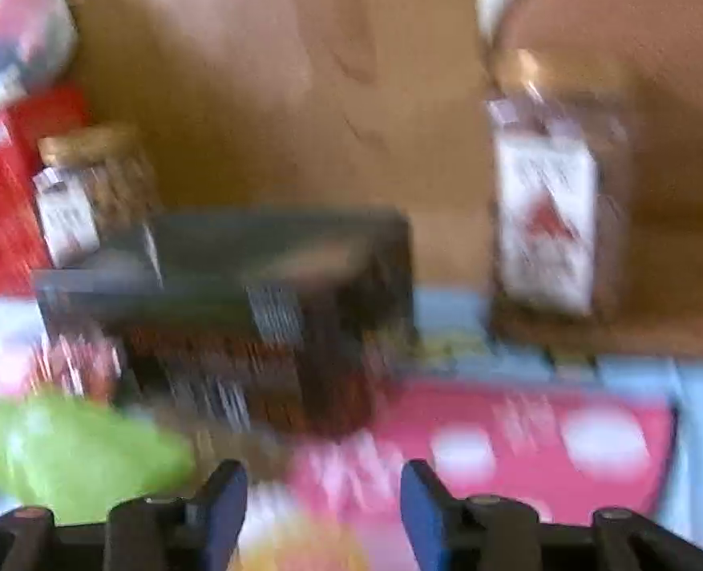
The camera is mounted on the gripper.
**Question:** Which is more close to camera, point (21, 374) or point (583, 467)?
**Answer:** Point (583, 467).

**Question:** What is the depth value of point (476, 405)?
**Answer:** Approximately 296 mm.

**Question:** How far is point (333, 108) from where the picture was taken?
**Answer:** Approximately 496 mm.

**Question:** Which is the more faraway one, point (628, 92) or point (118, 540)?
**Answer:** Point (628, 92).

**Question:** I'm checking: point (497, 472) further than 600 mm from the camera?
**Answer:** No.

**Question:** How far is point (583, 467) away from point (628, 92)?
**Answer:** Approximately 217 mm.

